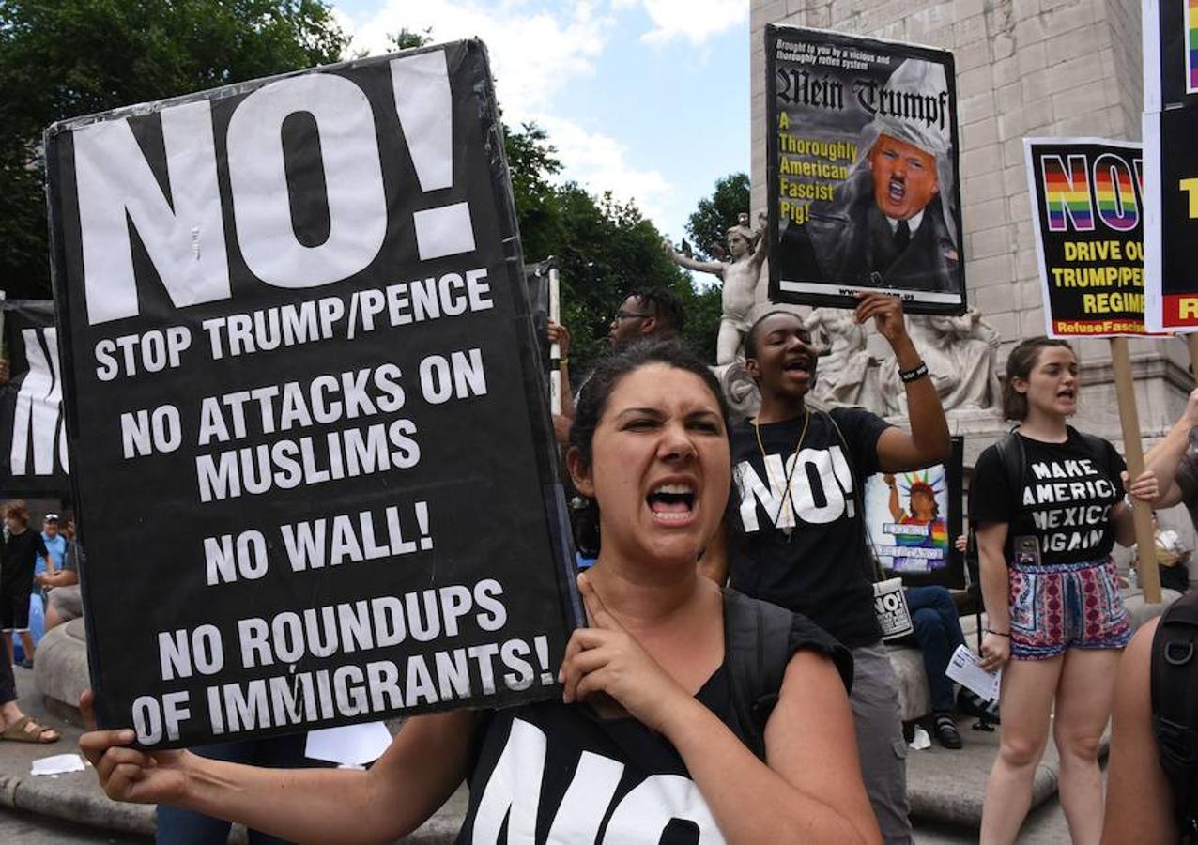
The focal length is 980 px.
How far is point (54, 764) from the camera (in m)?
4.95
